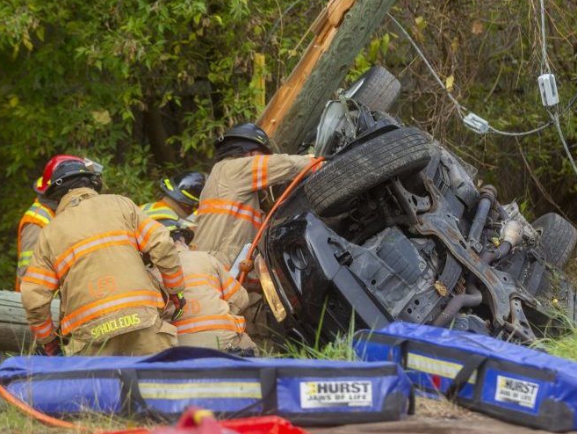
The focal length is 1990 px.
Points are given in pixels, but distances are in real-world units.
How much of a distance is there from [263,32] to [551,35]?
8.93 feet

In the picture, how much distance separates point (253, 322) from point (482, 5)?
5.56m

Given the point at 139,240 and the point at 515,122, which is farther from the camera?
the point at 515,122

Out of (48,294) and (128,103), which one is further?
(128,103)

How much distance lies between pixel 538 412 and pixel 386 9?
8109mm

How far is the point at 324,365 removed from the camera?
25.4 feet

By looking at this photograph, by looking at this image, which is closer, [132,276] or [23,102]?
[132,276]

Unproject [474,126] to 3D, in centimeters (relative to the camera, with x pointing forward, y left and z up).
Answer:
(1526, -142, 69)

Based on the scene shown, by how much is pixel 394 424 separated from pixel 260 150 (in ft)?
25.9

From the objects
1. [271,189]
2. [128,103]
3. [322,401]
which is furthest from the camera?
[128,103]

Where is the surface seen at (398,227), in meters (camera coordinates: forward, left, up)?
(12.62, -0.70, -0.07)

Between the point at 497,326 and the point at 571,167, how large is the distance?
26.8 feet

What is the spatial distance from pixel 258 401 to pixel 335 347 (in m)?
2.72

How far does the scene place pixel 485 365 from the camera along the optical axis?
8.10 metres

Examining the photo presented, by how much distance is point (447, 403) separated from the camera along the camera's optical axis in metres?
8.27

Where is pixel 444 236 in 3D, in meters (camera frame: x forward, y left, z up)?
(12.36, -0.97, -0.12)

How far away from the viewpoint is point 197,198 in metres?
15.9

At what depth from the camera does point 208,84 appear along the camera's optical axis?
19.2 meters

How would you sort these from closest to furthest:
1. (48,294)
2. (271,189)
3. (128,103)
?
(48,294), (271,189), (128,103)

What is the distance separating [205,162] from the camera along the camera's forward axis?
2021 centimetres

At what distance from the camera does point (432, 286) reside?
1198 cm

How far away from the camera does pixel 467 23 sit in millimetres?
18950

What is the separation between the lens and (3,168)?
19769mm
